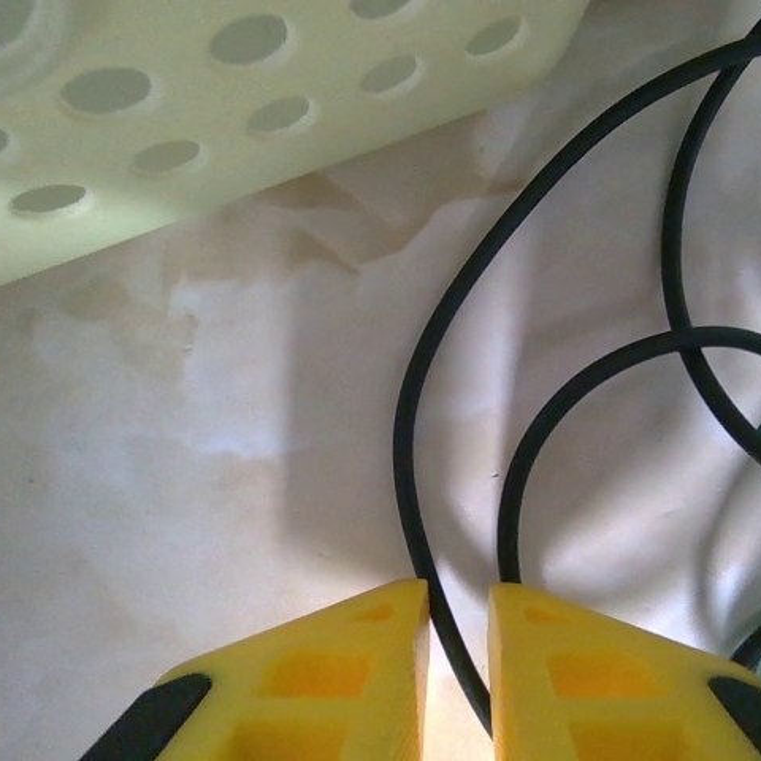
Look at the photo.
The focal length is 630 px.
(1) For alignment with the pale yellow perforated plastic basket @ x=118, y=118, what lateral step should the arm take in mm? Digits only. Use signs: + is right.
Solution: -36
(2) Which direction along the image's vertical axis must the gripper shift to point at the pale yellow perforated plastic basket?
Solution: up
